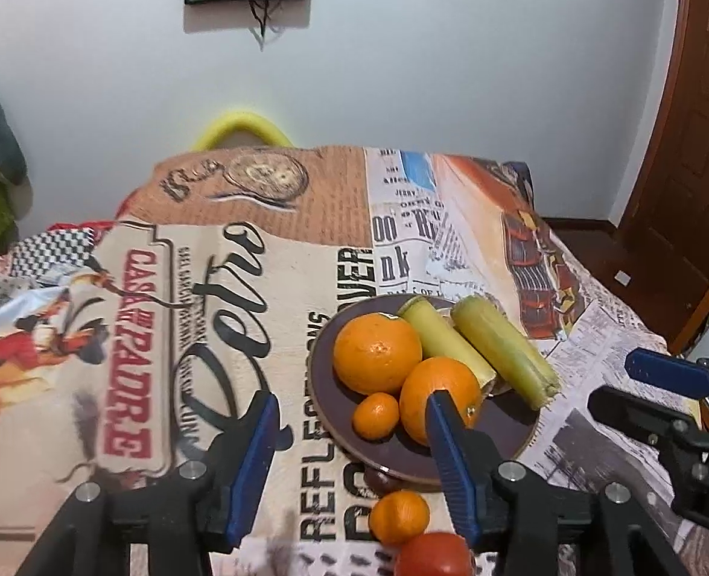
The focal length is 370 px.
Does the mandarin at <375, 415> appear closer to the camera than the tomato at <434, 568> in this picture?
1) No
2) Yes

1

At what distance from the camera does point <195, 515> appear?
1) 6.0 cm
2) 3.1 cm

1

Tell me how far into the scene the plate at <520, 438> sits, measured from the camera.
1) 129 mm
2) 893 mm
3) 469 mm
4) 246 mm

4

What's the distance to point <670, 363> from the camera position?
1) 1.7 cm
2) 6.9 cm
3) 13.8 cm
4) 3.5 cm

3

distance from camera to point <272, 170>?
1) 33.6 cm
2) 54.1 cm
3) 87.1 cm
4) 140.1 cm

2

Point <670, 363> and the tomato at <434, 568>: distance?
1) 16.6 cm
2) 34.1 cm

1

